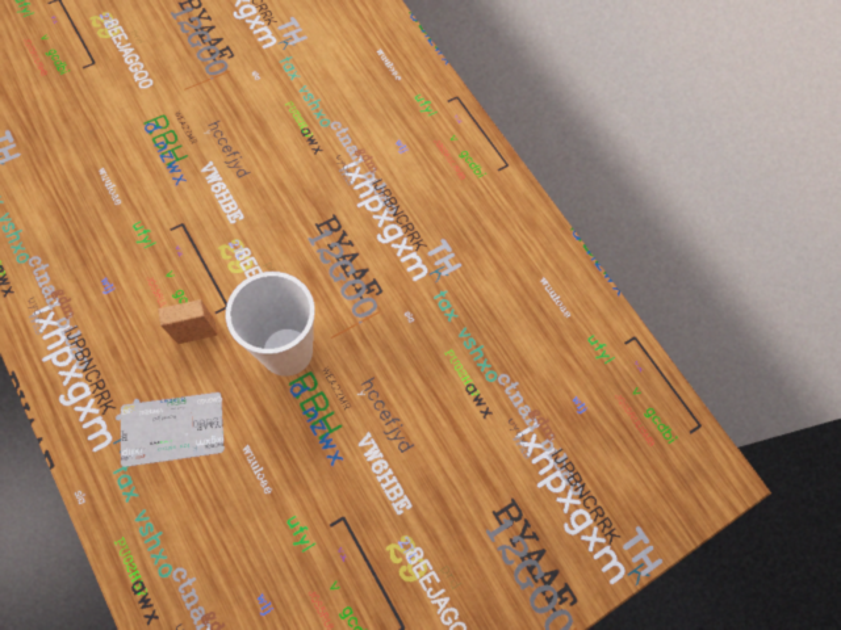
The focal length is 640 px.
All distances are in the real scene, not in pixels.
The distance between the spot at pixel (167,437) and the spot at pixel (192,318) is 0.109 m.
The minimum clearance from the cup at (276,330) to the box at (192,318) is 0.037 m.
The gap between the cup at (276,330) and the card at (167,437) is 0.046 m.
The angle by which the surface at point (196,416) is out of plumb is 90 deg.
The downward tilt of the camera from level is 69 deg.
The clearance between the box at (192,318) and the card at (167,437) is 0.050 m.
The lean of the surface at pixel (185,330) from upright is 0 deg.
